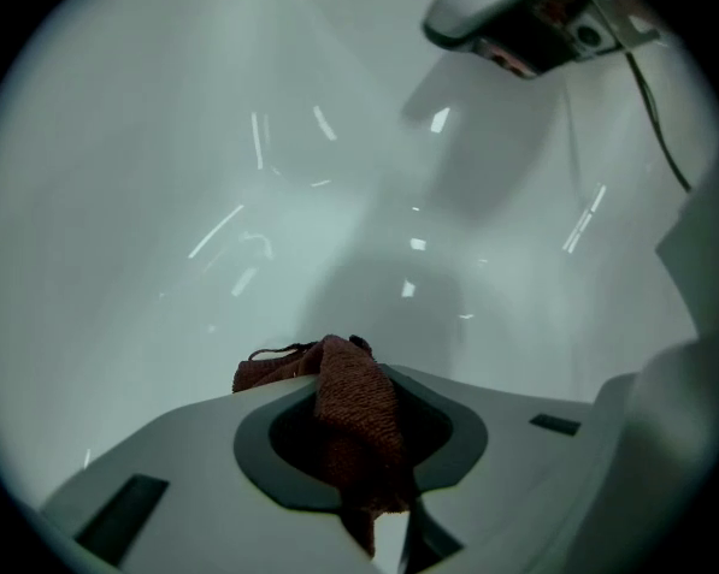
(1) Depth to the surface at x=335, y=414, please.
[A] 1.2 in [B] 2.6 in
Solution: B
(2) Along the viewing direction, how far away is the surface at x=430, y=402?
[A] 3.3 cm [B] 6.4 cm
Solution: B
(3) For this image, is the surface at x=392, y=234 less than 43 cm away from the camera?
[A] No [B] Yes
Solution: B
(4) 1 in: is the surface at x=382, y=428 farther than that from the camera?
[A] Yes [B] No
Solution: A
